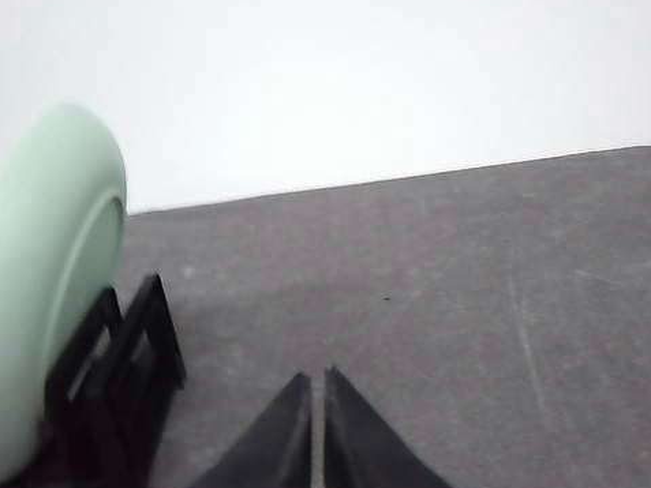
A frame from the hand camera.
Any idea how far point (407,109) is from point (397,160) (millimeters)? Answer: about 60 millimeters
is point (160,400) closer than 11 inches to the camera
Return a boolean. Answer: false
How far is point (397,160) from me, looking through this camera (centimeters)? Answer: about 74.1 centimeters
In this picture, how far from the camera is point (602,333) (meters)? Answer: about 0.403 meters
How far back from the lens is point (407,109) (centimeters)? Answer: about 71.9 centimeters
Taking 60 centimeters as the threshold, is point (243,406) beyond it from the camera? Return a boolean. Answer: false
